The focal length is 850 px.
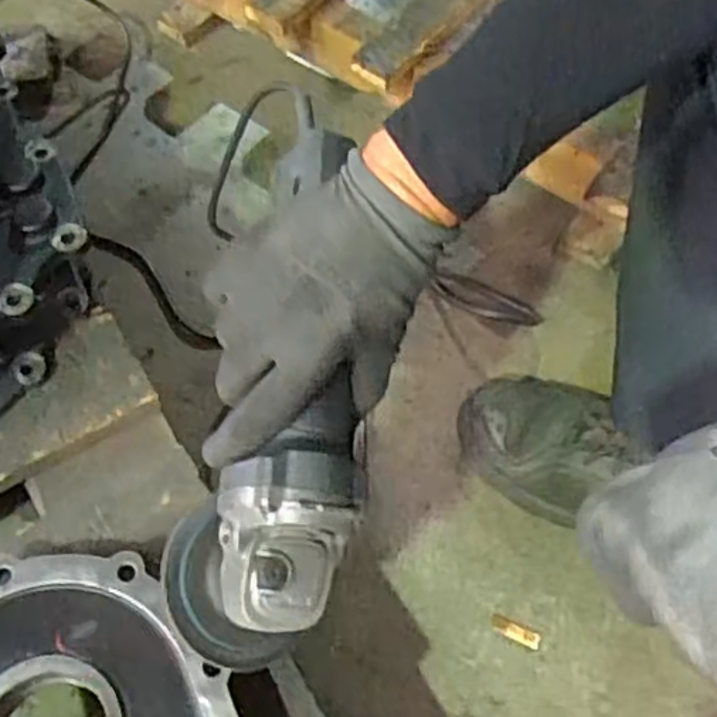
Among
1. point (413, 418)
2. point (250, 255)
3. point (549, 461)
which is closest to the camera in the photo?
point (250, 255)

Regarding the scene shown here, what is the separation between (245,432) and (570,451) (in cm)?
31.8

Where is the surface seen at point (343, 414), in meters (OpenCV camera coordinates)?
(-0.009, 0.028, 0.444)

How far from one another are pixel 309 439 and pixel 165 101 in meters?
0.586

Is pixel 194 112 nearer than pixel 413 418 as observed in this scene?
No

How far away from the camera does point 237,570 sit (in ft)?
1.423

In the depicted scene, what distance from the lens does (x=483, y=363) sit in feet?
2.554

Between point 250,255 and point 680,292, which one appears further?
point 680,292

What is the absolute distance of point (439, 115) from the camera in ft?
1.341

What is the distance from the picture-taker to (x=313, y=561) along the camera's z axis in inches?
17.38

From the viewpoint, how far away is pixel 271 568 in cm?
43.2

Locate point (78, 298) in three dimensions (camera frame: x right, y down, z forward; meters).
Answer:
(-0.206, -0.044, 0.598)

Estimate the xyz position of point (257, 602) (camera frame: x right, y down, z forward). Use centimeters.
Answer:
(-5.2, 12.1, 43.0)

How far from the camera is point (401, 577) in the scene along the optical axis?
0.679 metres

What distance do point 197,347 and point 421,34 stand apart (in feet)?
1.226

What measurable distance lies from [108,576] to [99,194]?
46.6 cm

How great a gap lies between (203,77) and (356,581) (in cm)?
56.7

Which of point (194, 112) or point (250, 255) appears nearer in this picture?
point (250, 255)

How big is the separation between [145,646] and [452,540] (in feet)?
0.949

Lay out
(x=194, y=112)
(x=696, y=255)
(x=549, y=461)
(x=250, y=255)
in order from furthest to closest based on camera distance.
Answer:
1. (x=194, y=112)
2. (x=549, y=461)
3. (x=696, y=255)
4. (x=250, y=255)

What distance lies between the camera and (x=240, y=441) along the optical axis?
1.427 feet

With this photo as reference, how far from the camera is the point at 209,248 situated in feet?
2.626

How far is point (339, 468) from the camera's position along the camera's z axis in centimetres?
43.0
